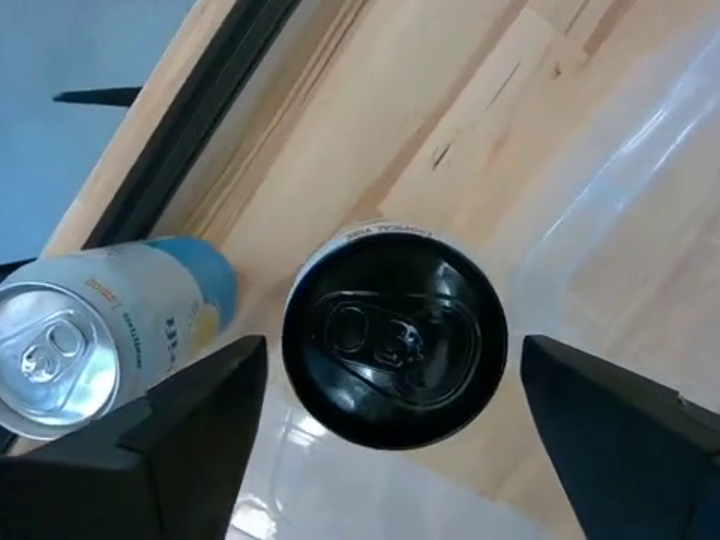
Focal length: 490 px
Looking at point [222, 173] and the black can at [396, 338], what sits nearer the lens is the black can at [396, 338].
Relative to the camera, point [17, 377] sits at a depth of 0.157 m.
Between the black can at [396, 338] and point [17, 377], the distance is 0.131 m.
